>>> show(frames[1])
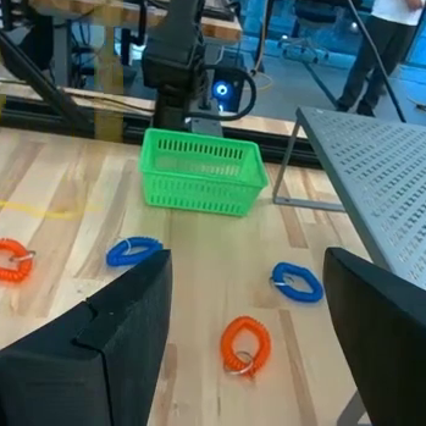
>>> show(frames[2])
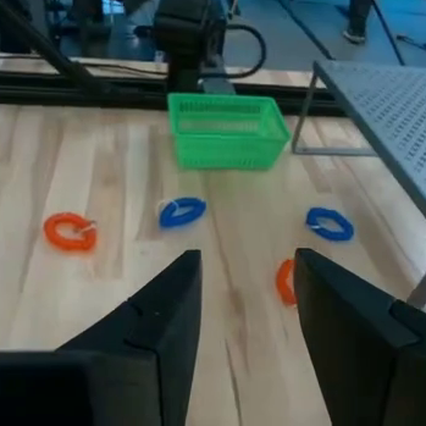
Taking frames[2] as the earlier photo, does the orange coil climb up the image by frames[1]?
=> no
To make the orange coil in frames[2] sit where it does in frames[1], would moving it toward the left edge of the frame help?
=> no
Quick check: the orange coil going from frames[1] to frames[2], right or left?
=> left
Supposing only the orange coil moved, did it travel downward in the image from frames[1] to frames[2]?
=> no
